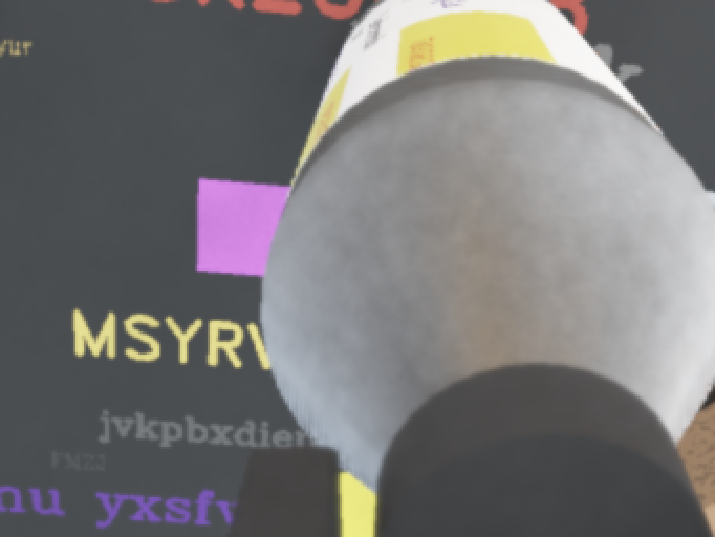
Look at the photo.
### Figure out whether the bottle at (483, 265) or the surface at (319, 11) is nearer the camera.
the bottle at (483, 265)

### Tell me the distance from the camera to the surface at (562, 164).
12.4 cm

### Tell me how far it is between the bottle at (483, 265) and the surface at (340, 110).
5.3 cm

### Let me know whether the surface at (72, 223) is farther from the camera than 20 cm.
yep

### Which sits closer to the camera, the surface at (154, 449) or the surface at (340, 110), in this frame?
the surface at (340, 110)

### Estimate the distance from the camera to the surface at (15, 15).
26.5 cm

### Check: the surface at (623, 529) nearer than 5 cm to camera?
nope

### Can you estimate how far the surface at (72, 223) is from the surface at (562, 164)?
18.6 cm

